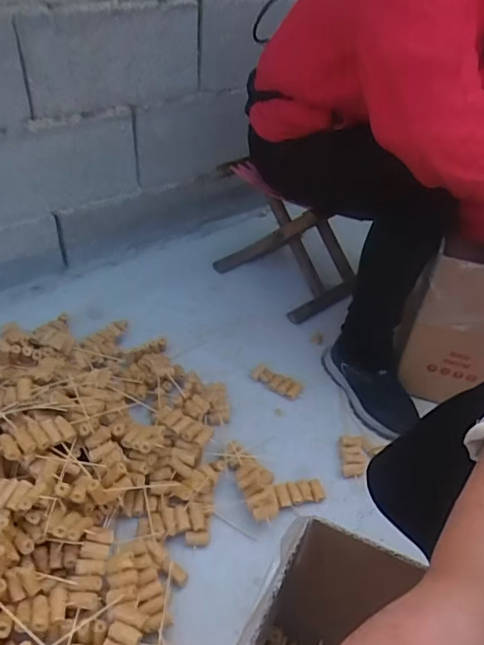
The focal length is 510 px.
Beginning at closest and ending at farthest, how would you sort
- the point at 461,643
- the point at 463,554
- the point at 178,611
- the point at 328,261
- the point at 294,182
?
the point at 461,643
the point at 463,554
the point at 178,611
the point at 294,182
the point at 328,261

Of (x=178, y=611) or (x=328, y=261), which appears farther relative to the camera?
(x=328, y=261)

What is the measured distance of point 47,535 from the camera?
0.686 metres

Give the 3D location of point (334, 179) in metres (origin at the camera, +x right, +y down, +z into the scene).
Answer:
(0.194, -0.302, 1.086)

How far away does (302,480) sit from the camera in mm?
856

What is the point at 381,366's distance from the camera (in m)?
0.976

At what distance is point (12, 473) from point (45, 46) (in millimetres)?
801

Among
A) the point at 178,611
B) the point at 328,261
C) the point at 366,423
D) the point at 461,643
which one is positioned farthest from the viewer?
the point at 328,261

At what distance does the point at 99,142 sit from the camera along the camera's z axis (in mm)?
1156

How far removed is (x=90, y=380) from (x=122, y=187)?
0.595m

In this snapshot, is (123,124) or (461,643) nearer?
(461,643)

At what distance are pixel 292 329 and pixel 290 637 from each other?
2.191ft

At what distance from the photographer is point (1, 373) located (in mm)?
856

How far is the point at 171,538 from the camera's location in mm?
756

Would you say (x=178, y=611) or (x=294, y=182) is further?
(x=294, y=182)

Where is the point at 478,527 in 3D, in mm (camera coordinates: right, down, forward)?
(132, 114, 287)

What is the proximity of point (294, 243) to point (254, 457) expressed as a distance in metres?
0.554

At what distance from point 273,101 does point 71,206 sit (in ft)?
1.784

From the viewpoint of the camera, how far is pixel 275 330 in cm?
114.6

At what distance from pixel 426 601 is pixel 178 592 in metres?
0.528

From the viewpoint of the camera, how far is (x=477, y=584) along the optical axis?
271mm

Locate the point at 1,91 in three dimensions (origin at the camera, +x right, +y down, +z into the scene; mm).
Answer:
(-454, -438, 973)

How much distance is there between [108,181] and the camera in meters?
1.233
